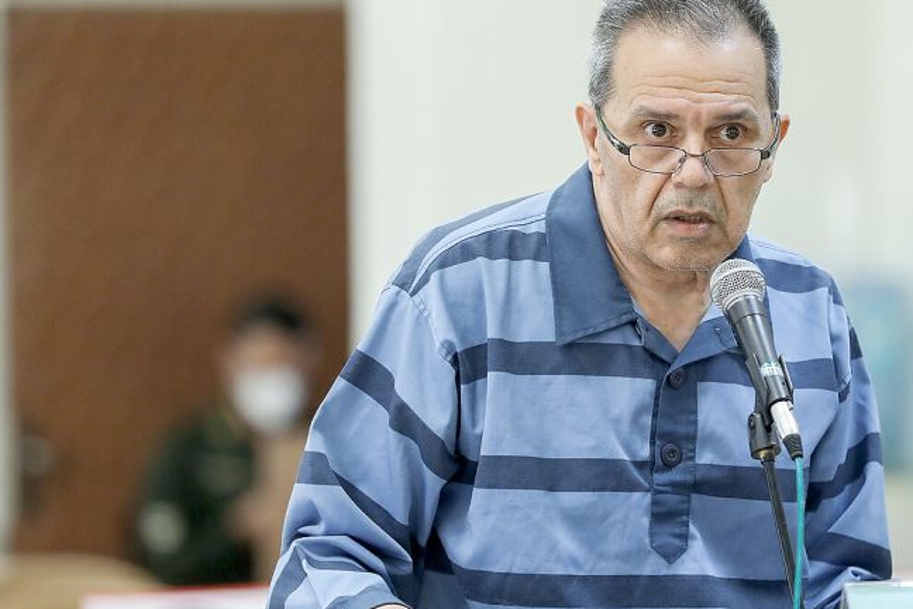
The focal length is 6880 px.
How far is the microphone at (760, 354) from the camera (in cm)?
627.5
